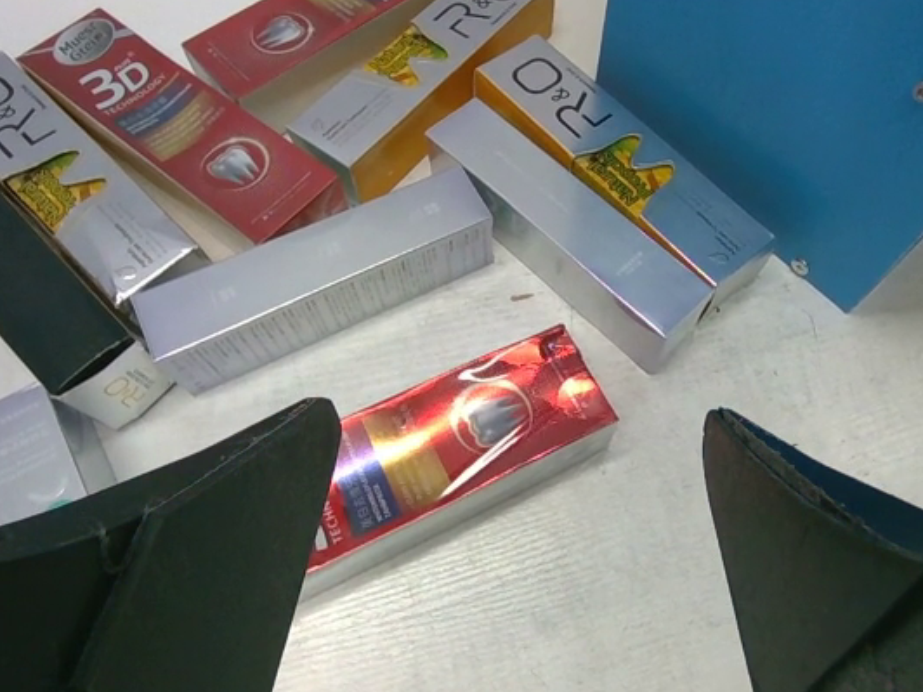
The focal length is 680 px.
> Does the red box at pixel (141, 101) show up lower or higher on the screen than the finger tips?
Higher
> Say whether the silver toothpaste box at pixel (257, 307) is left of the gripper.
Yes
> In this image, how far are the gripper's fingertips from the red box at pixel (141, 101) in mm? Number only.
336
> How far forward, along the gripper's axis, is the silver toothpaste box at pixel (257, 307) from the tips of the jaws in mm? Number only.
125
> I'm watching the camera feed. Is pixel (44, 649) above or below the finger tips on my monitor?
Below
